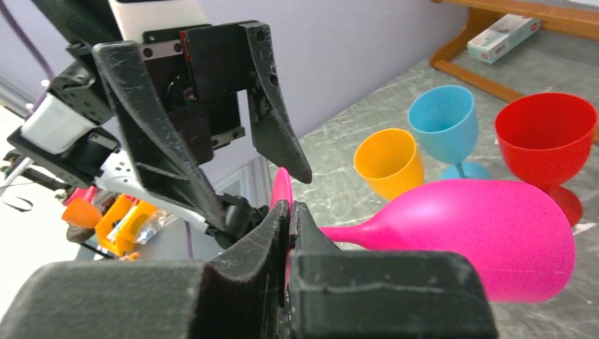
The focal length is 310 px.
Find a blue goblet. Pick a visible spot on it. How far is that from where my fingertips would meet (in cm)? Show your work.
Where the fingertips would meet: at (293, 206), depth ≈ 14.9 cm
Blue goblet: at (441, 113), depth ≈ 44.3 cm
Forward = object depth - fingertip depth = 44.3 - 14.9 = 29.4 cm
Right of the fingertips ≈ 20.4 cm
Down from the fingertips ≈ -9.8 cm
Distance = √(forward² + right² + down²) = √(29.4² + 20.4² + (-9.8)²) = 37.1 cm
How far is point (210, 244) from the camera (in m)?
0.720
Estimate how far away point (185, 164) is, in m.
0.183
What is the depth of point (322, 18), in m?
0.655
